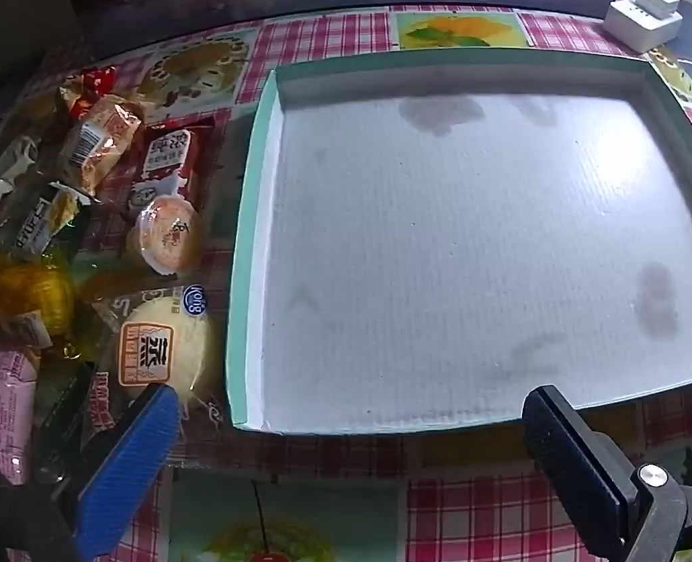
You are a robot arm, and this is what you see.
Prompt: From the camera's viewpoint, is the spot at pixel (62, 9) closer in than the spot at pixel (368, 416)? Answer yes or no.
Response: no

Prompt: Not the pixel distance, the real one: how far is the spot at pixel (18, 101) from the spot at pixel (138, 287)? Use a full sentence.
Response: Going straight from the spot at pixel (18, 101) to the spot at pixel (138, 287) covers 46.1 centimeters.

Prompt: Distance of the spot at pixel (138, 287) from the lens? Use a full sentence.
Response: The z-distance from the camera to the spot at pixel (138, 287) is 19.9 centimeters.

